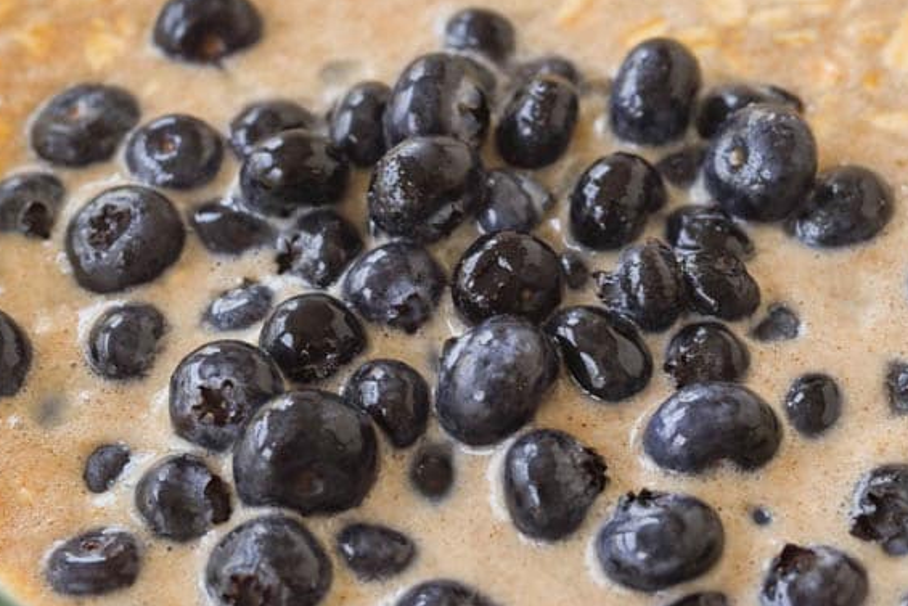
**Question:** Estimate the distance from the camera to the pile of blueberries. A rough figure will do.
**Answer:** 49 centimetres

**Question:** Report the depth value at point column 714, row 148. A rough figure will do.
**Answer:** 52 centimetres

**Question:** Report the depth value at point column 233, row 24. A rough figure will do.
**Answer:** 55 centimetres

**Question:** What depth would a depth sensor at the camera report for the blueberry at column 306, row 454? A rough figure will do.
**Answer:** 48 centimetres

